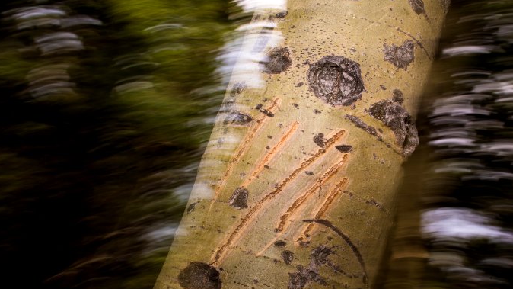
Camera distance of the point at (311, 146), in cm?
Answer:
It's about 50.8 cm away.
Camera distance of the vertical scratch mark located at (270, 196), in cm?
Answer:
It's about 49.7 cm away.
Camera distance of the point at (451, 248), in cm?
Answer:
It's about 72.2 cm away.
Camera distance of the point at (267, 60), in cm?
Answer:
It's about 54.2 cm away.
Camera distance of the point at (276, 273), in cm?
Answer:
It's about 48.1 cm away.
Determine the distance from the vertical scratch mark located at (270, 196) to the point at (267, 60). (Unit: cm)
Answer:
It's about 16.7 cm.
